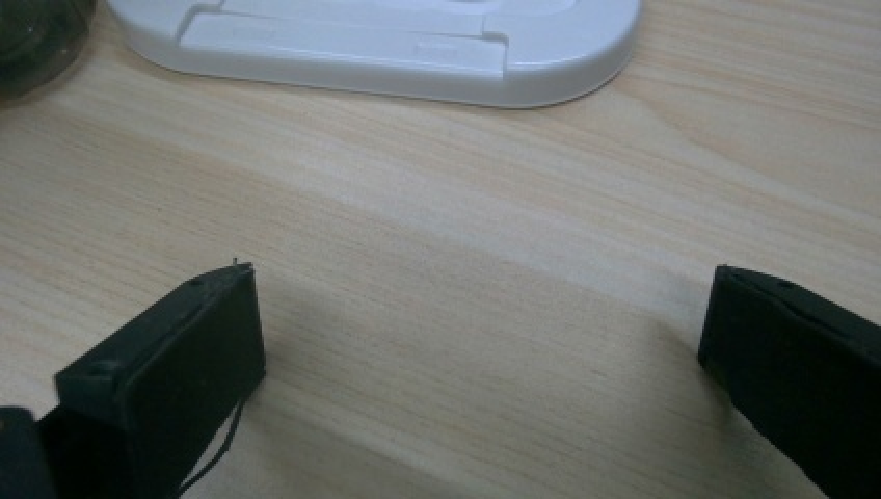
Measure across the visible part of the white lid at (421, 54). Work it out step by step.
Physical span ≈ 14.5 cm
Edges: (142, 54), (628, 54)
Span in the image = 628 - 142 = 486 px
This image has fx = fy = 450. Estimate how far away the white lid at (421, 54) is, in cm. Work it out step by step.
Depth = focal length × physical span / span in the image = 450 × 14.5 / 486 = 13.4 cm
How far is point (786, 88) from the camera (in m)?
0.13
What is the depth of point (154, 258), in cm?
10.9
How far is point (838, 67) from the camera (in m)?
0.14
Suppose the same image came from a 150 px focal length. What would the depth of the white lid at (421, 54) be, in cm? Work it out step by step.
Depth = focal length × physical span / span in the image = 150 × 14.5 / 486 = 4.5 cm
